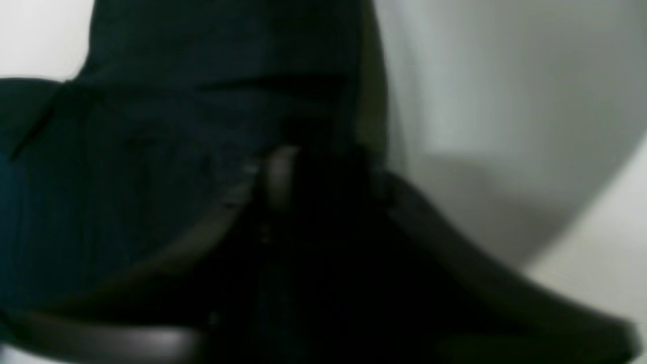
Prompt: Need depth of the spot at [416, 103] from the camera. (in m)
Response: 0.111

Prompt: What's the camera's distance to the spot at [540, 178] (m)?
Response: 0.097

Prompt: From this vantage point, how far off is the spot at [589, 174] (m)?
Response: 0.091

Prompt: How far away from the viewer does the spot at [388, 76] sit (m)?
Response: 0.114

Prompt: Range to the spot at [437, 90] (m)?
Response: 0.108

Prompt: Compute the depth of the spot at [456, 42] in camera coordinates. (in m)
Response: 0.105

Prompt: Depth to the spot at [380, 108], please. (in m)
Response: 0.113

